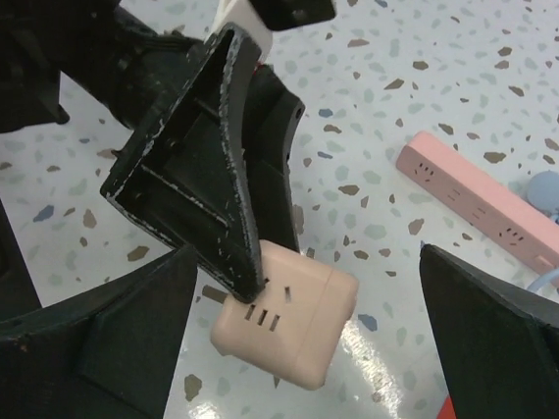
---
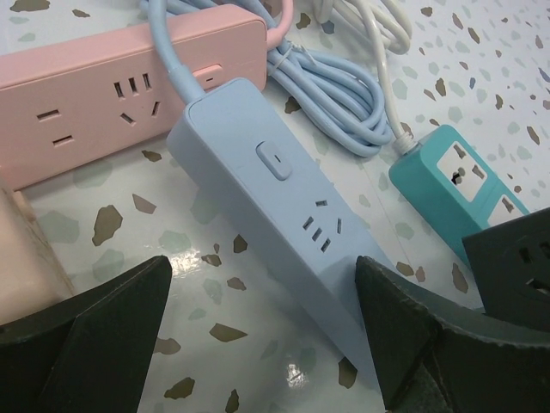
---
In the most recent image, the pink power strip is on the left.
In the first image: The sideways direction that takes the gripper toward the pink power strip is right.
